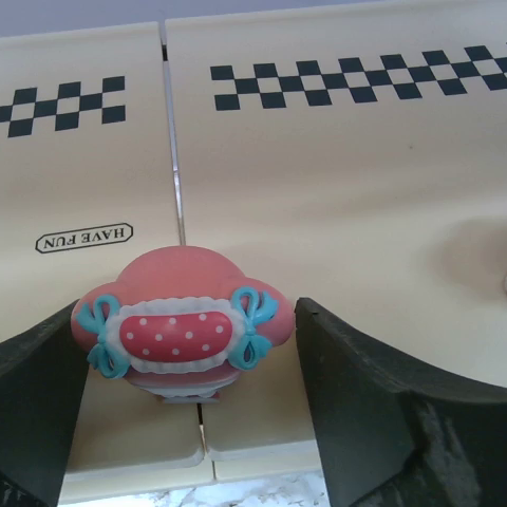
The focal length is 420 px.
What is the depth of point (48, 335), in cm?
10.9
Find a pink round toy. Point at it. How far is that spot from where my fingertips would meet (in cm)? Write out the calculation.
Where the fingertips would meet: pixel (192, 310), depth ~ 14.9 cm
Pink round toy: pixel (182, 322), depth ~ 9.1 cm
Forward = object depth - fingertip depth = 9.1 - 14.9 = -5.8 cm
Right of the fingertips ~ 0.0 cm
Down from the fingertips ~ -0.5 cm
Distance = sqrt(forward**2 + right**2 + down**2) = sqrt((-5.8)**2 + 0.0**2 + (-0.5)**2) = 5.8 cm
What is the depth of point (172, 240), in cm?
17.1
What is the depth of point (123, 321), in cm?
9.4
